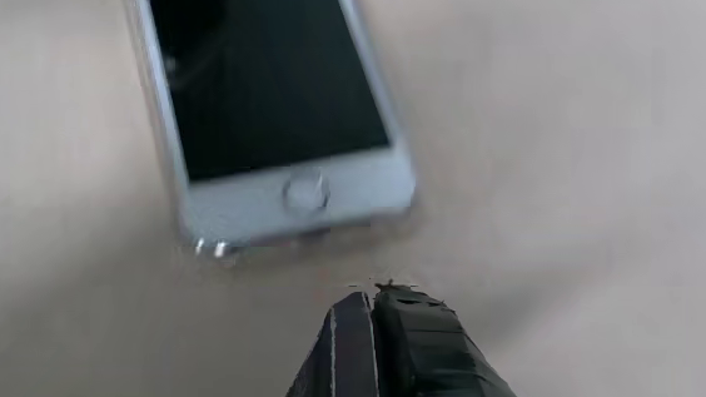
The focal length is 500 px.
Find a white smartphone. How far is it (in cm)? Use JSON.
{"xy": [284, 140], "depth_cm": 12.6}
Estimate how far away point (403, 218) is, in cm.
13.0
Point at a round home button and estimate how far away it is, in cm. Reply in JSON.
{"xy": [307, 192], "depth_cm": 12.5}
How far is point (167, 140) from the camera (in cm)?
12.4
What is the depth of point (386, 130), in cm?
13.4
